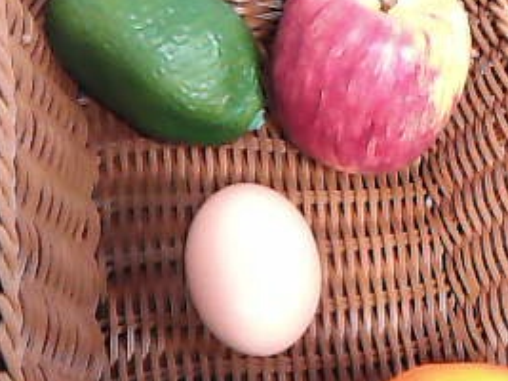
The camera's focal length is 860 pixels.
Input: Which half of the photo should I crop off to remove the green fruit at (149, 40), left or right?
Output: left
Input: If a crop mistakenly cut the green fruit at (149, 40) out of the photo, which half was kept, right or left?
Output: right
